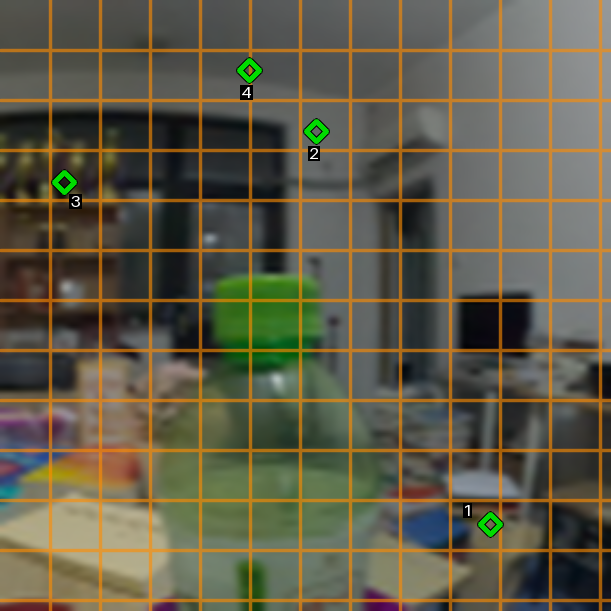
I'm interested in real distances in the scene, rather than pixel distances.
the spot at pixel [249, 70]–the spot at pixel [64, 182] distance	1.67m
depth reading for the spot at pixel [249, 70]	3.59m
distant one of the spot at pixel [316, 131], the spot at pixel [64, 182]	The spot at pixel [316, 131]
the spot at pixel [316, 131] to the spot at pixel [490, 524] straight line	3.41m
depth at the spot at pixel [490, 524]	1.51m
